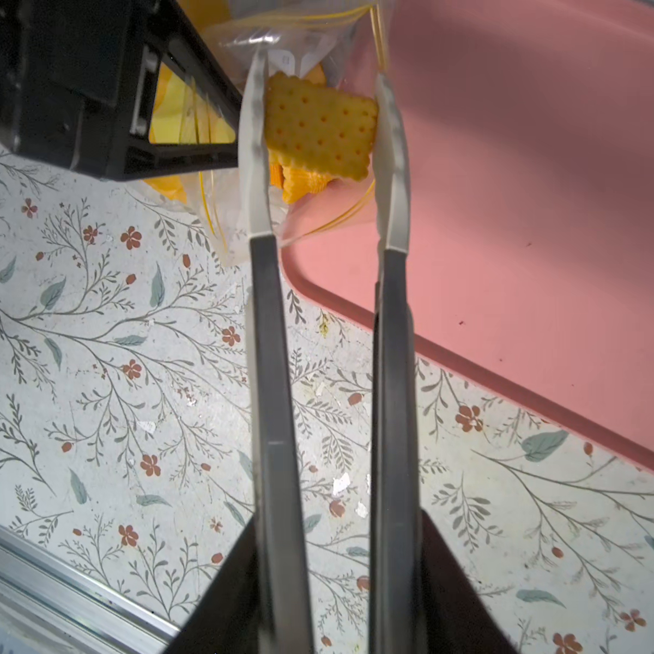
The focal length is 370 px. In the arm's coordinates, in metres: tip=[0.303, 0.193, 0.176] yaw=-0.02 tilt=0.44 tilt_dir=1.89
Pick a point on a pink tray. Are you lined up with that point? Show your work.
Pink tray: pixel (650, 196)
Where the gripper would land: (384, 387)
Offset right in the picture ≈ 0.158 m
Offset up in the picture ≈ 0.115 m
Picture right, in the arm's axes = (cos(yaw), sin(yaw)) = (cos(-0.02), sin(-0.02)) = (1.000, -0.020)
Picture up, in the arm's axes = (-sin(yaw), cos(yaw)) = (0.020, 1.000)
Move = offset right · picture right + offset up · picture up = 0.158 · (1.000, -0.020) + 0.115 · (0.020, 1.000) = (0.160, 0.112) m
New position = tip + move = (0.303, 0.193) + (0.160, 0.112) = (0.463, 0.305) m
Distance to move = √(0.160² + 0.112²) = 0.195 m
Lined up (within 0.02 m)? 0.195 ≥ 0.02, so no
